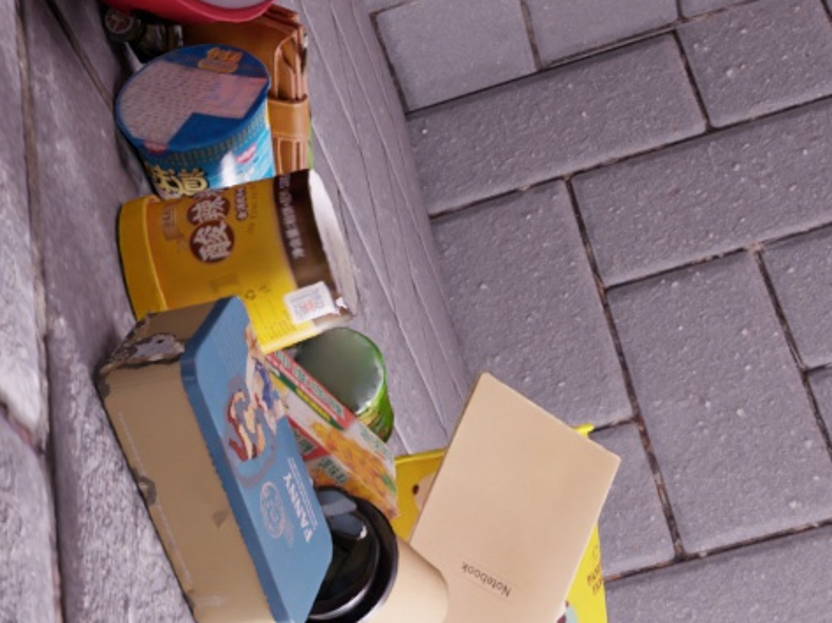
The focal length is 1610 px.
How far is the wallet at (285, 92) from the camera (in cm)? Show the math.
Opposite edges: (277, 6), (278, 174)
Actual size: about 11.0 cm
Apparent size = sqrt((278 - 277)^2 + (174 - 6)^2) = 168 px
Distance = focal length * actual size / apparent size = 1610 * 11.0 / 168 = 105.4 cm
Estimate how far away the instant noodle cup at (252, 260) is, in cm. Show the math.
Opposite edges: (120, 260), (352, 260)
Actual size: about 13.7 cm
Apparent size = 352 - 120 = 232 px
Distance = focal length * actual size / apparent size = 1610 * 13.7 / 232 = 95.1 cm
